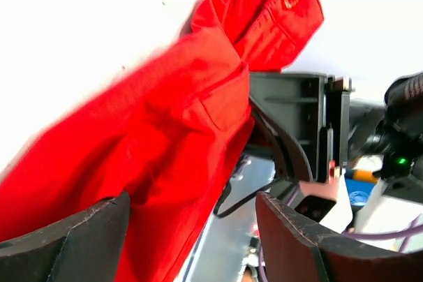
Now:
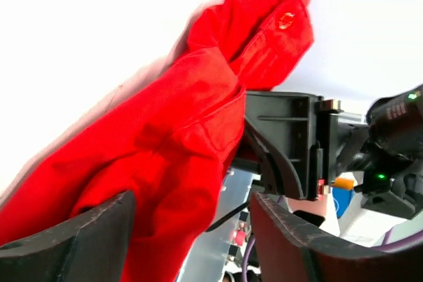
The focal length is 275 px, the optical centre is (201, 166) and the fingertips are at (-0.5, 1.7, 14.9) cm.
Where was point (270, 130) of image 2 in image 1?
[278, 112]
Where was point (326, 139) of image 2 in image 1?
[337, 120]
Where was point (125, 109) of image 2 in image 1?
[122, 88]
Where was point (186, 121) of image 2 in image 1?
[185, 98]
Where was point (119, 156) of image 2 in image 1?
[119, 135]
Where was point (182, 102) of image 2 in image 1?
[180, 80]
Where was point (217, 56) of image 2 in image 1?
[217, 35]
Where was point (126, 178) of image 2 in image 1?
[127, 157]
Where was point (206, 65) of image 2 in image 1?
[204, 43]
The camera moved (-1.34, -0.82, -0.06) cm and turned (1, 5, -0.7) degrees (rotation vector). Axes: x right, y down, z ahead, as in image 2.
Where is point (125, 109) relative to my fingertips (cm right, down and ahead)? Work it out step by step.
In image 1: (122, 88)
Lens distortion: small
With the camera's turn undone = (122, 88) rotated by (-1, -5, 0.7) degrees = (97, 90)
Disparity in x = 97 - 125 = -28 px
Pixels from centre = 97 - 201 = -104 px
Depth = (focal length * move right - pixels from centre * move ahead) / disparity = (275 * (-1.34) - (-104) * (-0.06)) / (-28) = (-368.5 - 6.24) / (-28) = -374.74 / (-28) = 13.4 cm
Right of the camera = (x - centre x) * depth / focal length = (125 - 201) * 13.4 / 275 = -3.7 cm
Down from the camera = (y - centre y) * depth / focal length = (109 - 166) * 13.4 / 275 = -2.8 cm
From the fingertips = (right, down, depth) - fingertips = (-3.7, -2.8, 13.4) - (-0.5, 1.7, 14.9) = (-3.2, -4.5, -1.5) cm
Between the fingers? no
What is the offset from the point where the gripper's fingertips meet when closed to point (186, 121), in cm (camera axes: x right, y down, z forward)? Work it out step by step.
In image 1: (185, 98)
Lens distortion: small
With the camera's turn undone = (185, 98) rotated by (-1, -5, 0.7) degrees = (162, 102)
Disparity in x = 162 - 186 = -24 px
Pixels from centre = 162 - 201 = -39 px
Depth = (focal length * move right - pixels from centre * move ahead) / disparity = (275 * (-1.34) - (-39) * (-0.06)) / (-24) = (-368.5 - 2.34) / (-24) = -370.84 / (-24) = 15.5 cm
Right of the camera = (x - centre x) * depth / focal length = (186 - 201) * 15.5 / 275 = -0.8 cm
Down from the camera = (y - centre y) * depth / focal length = (121 - 166) * 15.5 / 275 = -2.5 cm
From the fingertips = (right, down, depth) - fingertips = (-0.8, -2.5, 15.5) - (-0.5, 1.7, 14.9) = (-0.3, -4.2, 0.6) cm
Between the fingers? no
